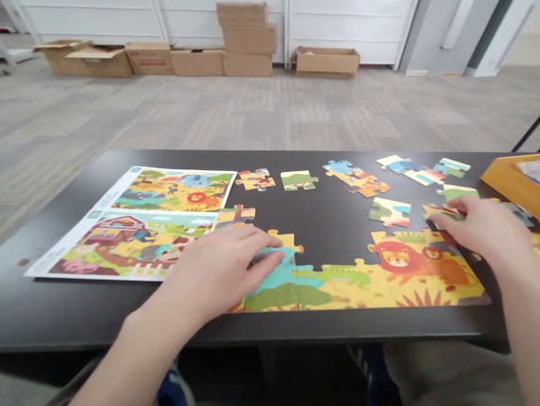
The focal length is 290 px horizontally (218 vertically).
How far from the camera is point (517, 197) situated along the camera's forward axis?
43.1 cm

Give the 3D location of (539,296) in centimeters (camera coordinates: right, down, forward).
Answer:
(24.2, 11.0, 26.8)

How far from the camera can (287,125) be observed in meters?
1.769

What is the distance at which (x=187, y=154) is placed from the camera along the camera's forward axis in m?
1.622

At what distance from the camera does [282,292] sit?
345 millimetres

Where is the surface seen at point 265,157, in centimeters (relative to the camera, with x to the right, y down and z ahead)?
(-2.4, -32.6, 156.3)

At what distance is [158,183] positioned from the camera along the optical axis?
496 millimetres

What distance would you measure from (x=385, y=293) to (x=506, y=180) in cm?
32.5

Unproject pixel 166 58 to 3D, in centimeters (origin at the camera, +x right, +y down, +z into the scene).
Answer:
(-92.3, -168.2, 242.5)

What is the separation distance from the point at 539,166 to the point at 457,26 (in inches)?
108.16

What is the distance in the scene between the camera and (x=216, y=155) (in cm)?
160.5

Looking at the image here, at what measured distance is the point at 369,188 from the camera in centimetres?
46.8

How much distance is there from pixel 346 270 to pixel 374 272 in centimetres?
3.2

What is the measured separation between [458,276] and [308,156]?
1.322 metres

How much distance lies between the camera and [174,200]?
463 millimetres

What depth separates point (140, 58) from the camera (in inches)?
94.97

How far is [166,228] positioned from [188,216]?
0.111ft
